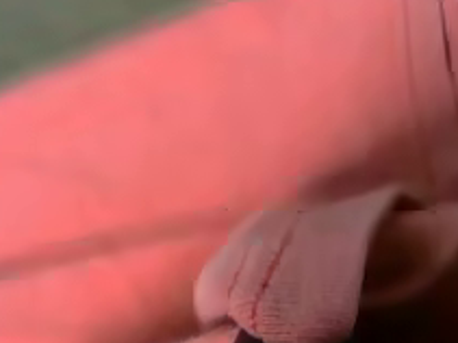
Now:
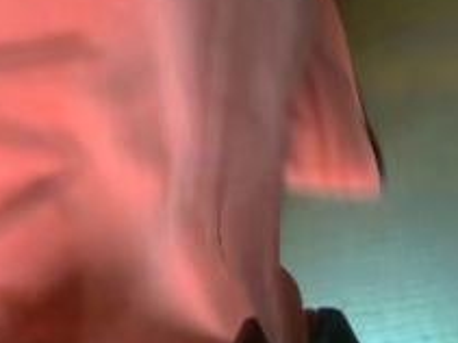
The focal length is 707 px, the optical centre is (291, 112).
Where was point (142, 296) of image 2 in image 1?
out of view
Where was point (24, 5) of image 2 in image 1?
[158, 262]
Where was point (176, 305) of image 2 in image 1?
out of view
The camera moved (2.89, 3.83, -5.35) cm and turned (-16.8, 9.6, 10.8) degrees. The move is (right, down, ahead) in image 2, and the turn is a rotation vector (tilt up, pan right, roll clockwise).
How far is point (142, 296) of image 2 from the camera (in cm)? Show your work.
Same point in image 1: out of view, so can't triangulate
Depth ≈ 27.7 cm
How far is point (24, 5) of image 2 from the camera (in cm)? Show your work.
Same point in image 1: (158, 262)
Lens distortion: small
Corrected for the turn = (158, 262) rotated by (16.8, -9.6, -10.8) degrees = (47, 89)
Parallax in y = 89 - 5 = 84 px
Pixels from centre = 89 - 112 = -23 px
Depth = (focal length * move down - pixels from centre * move ahead) / parallax = (707 * 3.83 - (-23) * (-5.35)) / 84 = (2707.81 - 123.05) / 84 = 2584.76 / 84 = 30.8 cm
